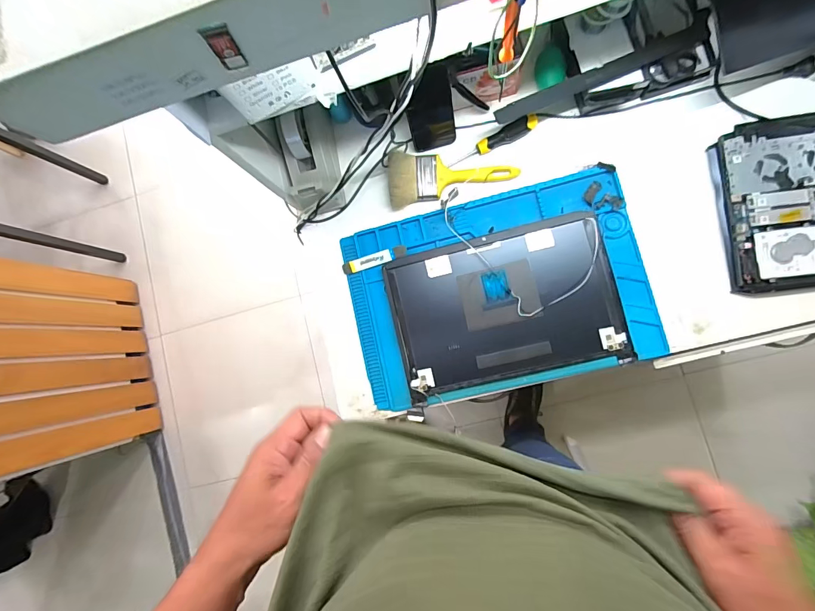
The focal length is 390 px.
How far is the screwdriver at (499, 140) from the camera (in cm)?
65.8
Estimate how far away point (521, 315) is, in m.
0.642
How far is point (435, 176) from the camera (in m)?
0.650
